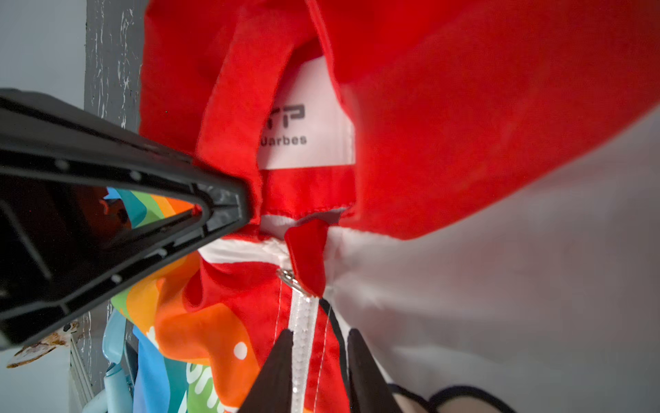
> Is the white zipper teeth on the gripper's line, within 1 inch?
Yes.
